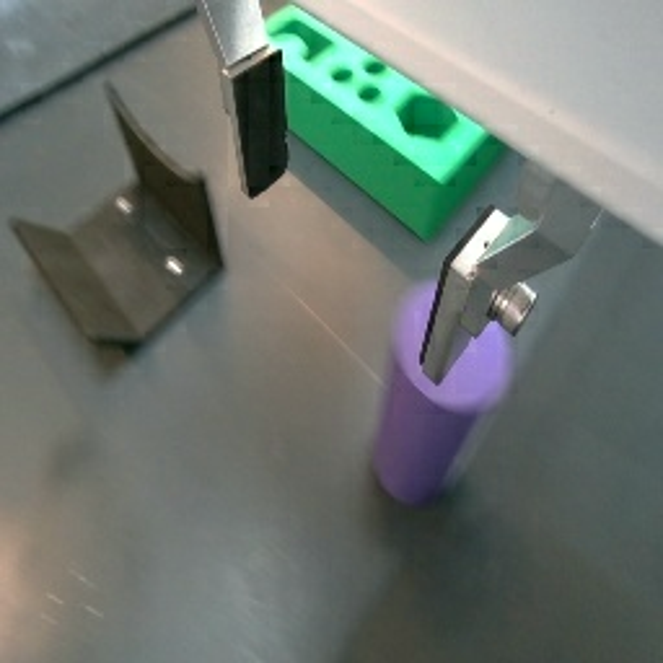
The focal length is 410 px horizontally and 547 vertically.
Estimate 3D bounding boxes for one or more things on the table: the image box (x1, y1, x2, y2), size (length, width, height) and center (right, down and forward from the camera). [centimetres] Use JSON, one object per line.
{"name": "black metal bracket", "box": [13, 85, 223, 347], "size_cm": [11.8, 10.3, 6.0], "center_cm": [-16.3, -5.5, 30.2]}

